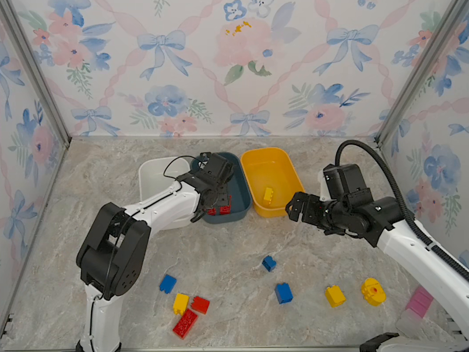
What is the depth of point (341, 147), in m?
0.687
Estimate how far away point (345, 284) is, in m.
0.891
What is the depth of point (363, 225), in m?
0.559
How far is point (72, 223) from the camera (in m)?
1.003
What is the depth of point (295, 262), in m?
0.930
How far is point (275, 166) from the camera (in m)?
1.131
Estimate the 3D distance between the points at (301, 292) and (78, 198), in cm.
72.9
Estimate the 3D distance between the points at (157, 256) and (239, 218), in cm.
27.0
